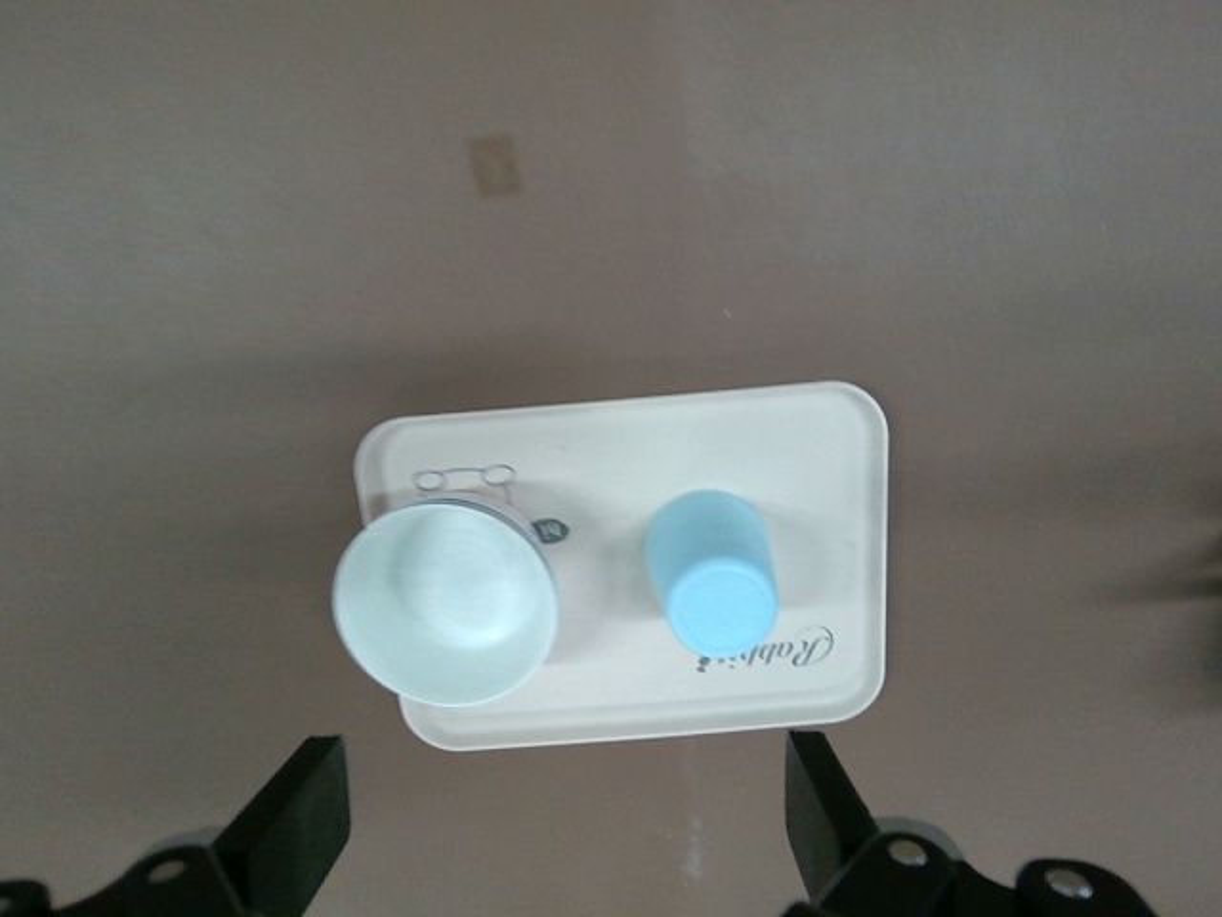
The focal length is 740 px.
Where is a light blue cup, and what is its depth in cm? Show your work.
Location: (707, 539)
Opposite edges: (654, 583), (771, 564)
Size in pixels = sqrt((771 - 654)^2 + (583 - 564)^2) = 119 px
Actual size ≈ 6.0 cm
Depth = focal length * actual size / size in pixels = 740 * 6.0 / 119 = 37.3 cm
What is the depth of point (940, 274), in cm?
40.5
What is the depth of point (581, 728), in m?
0.481
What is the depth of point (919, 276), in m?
0.405
